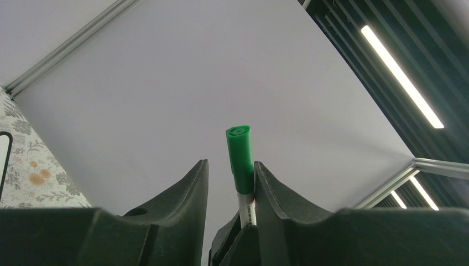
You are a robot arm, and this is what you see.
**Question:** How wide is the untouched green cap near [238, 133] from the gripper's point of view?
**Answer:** Roughly 1.1 centimetres.

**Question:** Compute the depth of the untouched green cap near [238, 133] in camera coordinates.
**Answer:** Its depth is about 11.4 centimetres.

